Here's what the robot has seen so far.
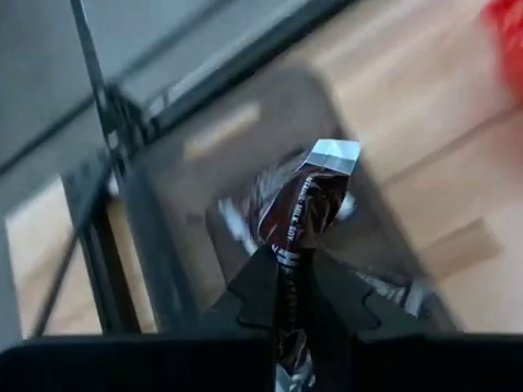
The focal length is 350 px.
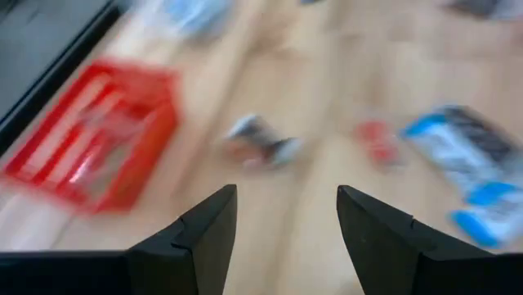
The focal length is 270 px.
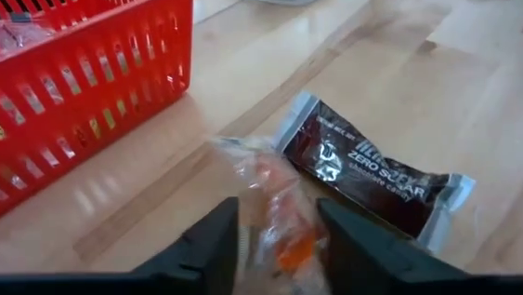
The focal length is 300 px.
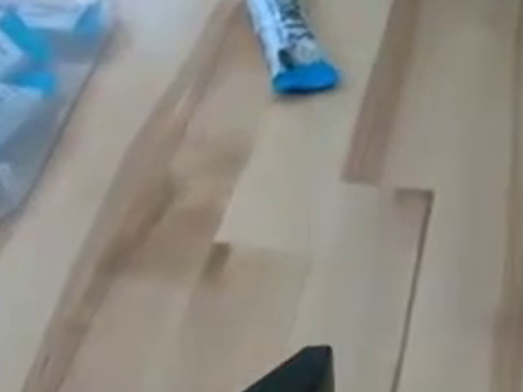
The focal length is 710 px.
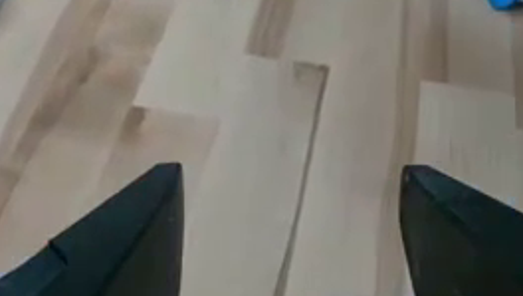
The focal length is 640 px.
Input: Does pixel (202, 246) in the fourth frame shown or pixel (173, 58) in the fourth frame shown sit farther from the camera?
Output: pixel (173, 58) in the fourth frame shown
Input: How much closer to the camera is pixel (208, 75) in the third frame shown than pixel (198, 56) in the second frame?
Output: 173 mm
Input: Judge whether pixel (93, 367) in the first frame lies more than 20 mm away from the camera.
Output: yes
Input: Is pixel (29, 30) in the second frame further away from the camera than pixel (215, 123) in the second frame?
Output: yes
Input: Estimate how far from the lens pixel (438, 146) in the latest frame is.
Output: approx. 285 mm
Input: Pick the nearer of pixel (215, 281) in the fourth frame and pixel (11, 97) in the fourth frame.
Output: pixel (215, 281) in the fourth frame
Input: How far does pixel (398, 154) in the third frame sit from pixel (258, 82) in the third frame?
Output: approx. 85 mm
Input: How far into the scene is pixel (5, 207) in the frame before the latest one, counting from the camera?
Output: approx. 331 mm
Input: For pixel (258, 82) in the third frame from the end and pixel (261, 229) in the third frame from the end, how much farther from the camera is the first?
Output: approx. 72 mm
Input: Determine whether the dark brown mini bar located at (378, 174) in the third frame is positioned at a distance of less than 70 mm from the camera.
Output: no
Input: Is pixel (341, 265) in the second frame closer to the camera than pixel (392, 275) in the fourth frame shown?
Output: yes
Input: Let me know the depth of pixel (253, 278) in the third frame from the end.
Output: approx. 97 mm
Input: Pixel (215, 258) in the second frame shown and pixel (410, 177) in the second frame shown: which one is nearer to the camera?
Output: pixel (215, 258) in the second frame shown
